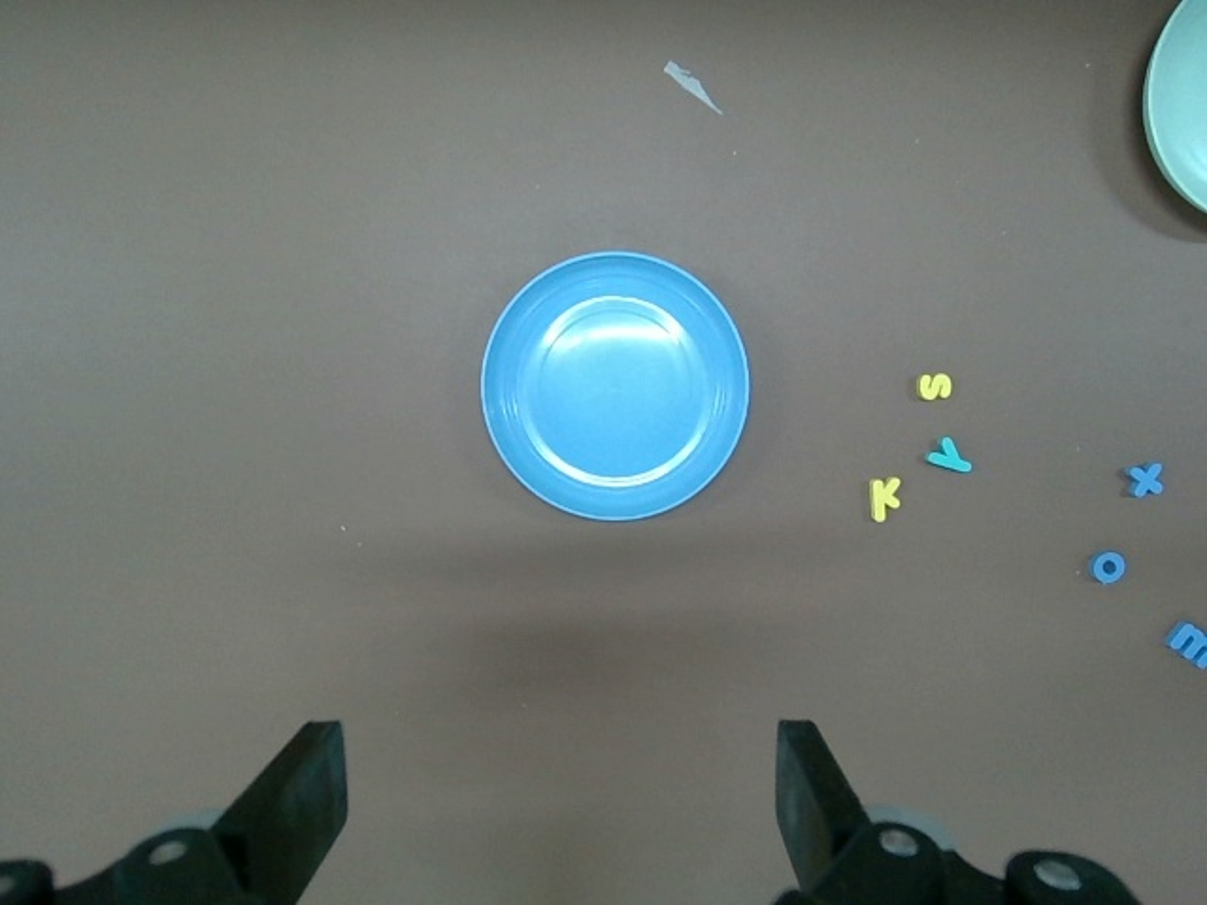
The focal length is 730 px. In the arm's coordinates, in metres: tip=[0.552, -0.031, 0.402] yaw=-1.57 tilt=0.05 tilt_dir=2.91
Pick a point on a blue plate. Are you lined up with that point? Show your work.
Blue plate: pixel (613, 366)
Where the gripper would land: (601, 472)
Gap right in the picture ≈ 0.010 m
Gap up in the picture ≈ 0.080 m
Picture right, in the arm's axes = (cos(yaw), sin(yaw)) = (cos(-1.57), sin(-1.57)) = (0.001, -1.000)
Picture up, in the arm's axes = (-sin(yaw), cos(yaw)) = (1.000, 0.001)
Move = gap right × picture right + gap up × picture up = 0.010 × (0.001, -1.000) + 0.080 × (1.000, 0.001) = (0.080, -0.010) m
New position = tip + move = (0.552, -0.031) + (0.080, -0.010) = (0.632, -0.041) m
Distance to move = √(0.080² + (-0.010)²) = 0.081 m
Lined up (within 0.02 m)? 0.081 ≥ 0.02, so no
